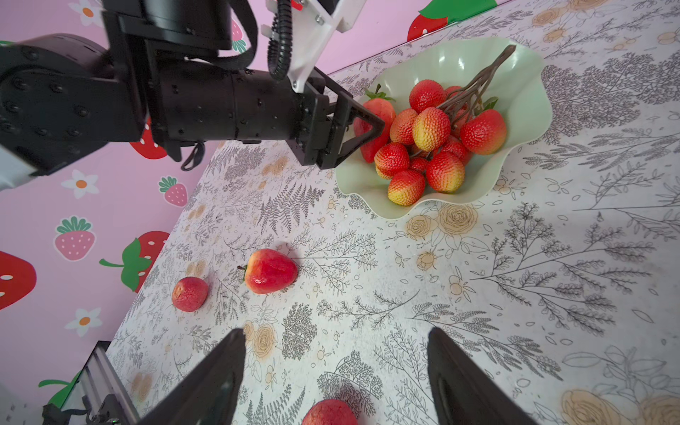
Question: With the camera turned upside down around its lens axis, which side of the strawberry at (485, 131) would the rough red round fruit at (190, 293) be on, left or right?
a: left
b: right
Answer: b: right

Question: If the rough red round fruit at (190, 293) were slid straight toward the strawberry at (485, 131), would it move left or right across the image?
a: left
b: right
Answer: b: right

Question: Leaving out the nearer of the rough red round fruit at (190, 293) and the strawberry at (485, 131) to the camera, is the rough red round fruit at (190, 293) the one left?
a: no
b: yes
Answer: b: yes

Question: Considering only the rough red round fruit at (190, 293) and the strawberry at (485, 131), is the strawberry at (485, 131) in the background or the foreground?
a: the foreground
b: the background
Answer: a: the foreground

